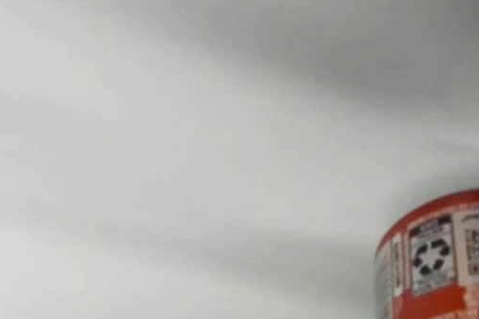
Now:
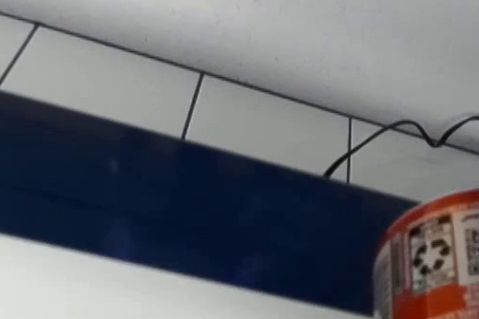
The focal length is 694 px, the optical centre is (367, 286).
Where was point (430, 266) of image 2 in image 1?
moved
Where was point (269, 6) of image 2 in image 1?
out of view
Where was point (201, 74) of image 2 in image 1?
out of view
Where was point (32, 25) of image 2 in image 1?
out of view
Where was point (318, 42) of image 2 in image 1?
out of view
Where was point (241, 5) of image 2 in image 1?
out of view
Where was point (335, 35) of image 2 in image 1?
out of view
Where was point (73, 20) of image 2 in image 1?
out of view
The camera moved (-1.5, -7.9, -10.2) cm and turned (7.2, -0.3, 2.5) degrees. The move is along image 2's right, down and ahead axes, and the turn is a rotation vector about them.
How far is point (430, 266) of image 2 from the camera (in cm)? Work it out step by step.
Same point in image 1: it moved, so can't triangulate
Estimated depth ~ 15.5 cm
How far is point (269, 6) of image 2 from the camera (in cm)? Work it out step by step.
Same point in image 1: out of view, so can't triangulate
Estimated depth ~ 83.2 cm
